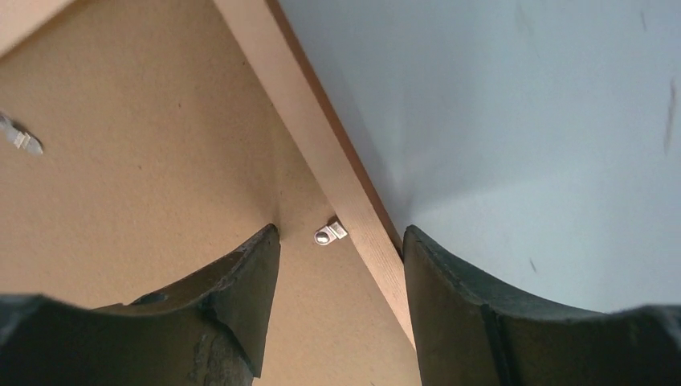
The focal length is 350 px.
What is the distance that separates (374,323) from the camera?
0.174 meters

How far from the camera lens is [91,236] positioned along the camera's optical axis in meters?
0.167

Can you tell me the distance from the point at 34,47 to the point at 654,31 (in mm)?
227

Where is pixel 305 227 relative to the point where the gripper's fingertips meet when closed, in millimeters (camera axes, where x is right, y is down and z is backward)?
(-15, -2, -7)

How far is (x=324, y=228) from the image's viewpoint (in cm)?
15.4

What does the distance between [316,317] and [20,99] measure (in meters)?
0.161

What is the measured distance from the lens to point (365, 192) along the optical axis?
0.141m

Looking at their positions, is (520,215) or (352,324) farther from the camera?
(352,324)

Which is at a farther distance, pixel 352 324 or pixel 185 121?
pixel 352 324

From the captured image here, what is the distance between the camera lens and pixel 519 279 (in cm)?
16.5

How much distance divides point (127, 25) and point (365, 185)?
108 millimetres

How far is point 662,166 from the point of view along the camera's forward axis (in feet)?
0.451

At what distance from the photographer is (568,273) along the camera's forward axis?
0.162m

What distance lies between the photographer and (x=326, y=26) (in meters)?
0.125

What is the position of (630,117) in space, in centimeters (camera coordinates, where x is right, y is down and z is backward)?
(10.9, -2.9, -13.0)

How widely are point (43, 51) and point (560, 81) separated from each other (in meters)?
0.197

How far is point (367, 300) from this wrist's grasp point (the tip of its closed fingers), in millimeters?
43

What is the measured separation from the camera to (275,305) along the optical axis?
178 millimetres

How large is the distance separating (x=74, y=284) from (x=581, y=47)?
25.6cm

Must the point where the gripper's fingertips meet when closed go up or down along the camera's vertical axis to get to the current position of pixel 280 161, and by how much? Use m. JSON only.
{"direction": "up", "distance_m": 0.030}

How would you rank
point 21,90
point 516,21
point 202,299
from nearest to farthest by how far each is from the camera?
point 202,299, point 516,21, point 21,90

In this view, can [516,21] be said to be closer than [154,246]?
Yes

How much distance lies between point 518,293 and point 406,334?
10.3 centimetres

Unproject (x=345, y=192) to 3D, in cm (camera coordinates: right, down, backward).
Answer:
(0.1, 0.0, -14.2)

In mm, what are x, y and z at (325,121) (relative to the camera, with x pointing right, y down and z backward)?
(-7, -27, -130)

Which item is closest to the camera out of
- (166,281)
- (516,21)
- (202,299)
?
(202,299)

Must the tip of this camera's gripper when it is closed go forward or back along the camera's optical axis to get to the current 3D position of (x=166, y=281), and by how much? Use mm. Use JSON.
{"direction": "forward", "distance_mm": 26}
